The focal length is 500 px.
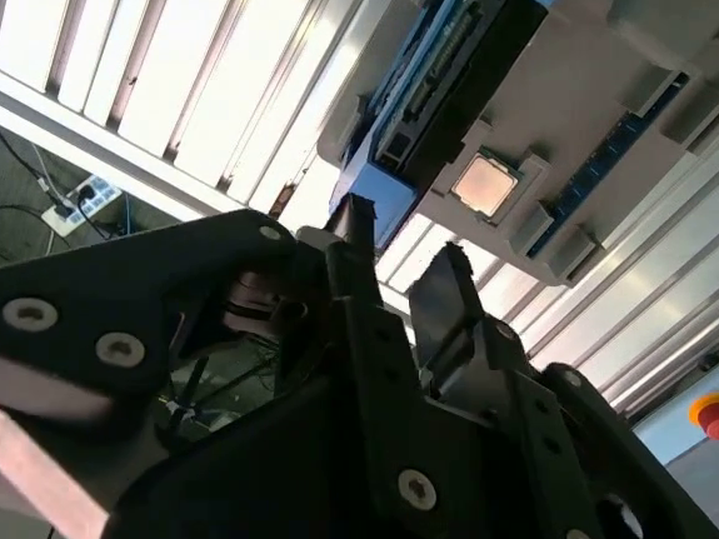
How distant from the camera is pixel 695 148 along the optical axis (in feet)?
0.95

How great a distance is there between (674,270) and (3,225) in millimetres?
1534

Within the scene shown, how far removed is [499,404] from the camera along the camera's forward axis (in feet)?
0.31

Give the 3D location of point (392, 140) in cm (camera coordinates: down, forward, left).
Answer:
(-4.4, 17.1, -1.1)

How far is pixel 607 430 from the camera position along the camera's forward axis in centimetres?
10.4

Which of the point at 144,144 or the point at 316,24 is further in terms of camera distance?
the point at 144,144

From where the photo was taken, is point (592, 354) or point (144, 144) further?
point (592, 354)

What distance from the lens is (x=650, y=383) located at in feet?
1.40

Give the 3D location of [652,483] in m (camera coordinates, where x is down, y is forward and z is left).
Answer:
(0.041, 0.092, -0.056)

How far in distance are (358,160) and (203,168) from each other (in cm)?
19.0

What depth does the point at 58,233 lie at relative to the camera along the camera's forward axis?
130.5 cm

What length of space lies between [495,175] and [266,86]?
156 mm

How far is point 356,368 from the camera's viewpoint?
0.259ft

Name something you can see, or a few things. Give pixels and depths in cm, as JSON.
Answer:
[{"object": "disk", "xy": [457, 68], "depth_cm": 15.8}]

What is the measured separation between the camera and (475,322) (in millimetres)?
124

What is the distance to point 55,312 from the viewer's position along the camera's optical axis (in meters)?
0.07

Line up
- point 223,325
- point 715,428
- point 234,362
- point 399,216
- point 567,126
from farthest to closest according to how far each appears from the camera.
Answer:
point 234,362
point 715,428
point 567,126
point 399,216
point 223,325

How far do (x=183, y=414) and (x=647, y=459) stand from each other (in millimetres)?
1174
